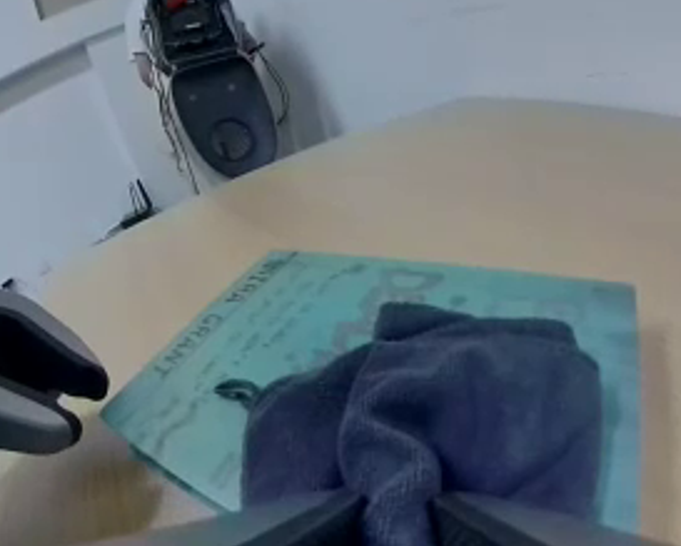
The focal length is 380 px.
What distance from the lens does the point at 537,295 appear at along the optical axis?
0.573ft

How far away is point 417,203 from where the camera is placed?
40.1cm

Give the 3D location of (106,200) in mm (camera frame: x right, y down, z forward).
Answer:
(-1541, -489, 2316)

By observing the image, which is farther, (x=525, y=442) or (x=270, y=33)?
(x=270, y=33)

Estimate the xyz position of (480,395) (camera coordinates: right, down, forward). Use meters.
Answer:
(0.045, 0.039, 0.111)

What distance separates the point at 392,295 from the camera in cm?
20.9

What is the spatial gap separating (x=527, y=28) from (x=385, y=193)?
657 mm

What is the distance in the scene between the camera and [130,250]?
0.532 m

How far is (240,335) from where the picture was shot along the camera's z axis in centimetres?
21.7

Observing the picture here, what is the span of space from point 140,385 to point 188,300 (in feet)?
0.504

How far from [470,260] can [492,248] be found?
0.087 feet

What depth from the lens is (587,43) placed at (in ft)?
2.049

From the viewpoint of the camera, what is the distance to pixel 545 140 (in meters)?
0.502

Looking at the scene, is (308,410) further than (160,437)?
No

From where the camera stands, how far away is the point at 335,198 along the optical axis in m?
0.477

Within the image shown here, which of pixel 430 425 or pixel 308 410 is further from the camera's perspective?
pixel 308 410

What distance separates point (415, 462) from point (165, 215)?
649 millimetres

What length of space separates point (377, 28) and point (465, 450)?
4.371 ft

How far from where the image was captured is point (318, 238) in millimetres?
389

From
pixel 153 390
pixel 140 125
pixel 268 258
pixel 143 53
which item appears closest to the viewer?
pixel 153 390

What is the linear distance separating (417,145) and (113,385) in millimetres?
543

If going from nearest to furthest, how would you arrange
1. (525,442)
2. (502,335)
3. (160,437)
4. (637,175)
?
(525,442), (502,335), (160,437), (637,175)

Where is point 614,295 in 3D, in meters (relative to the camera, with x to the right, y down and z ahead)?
(0.136, 0.009, 0.158)
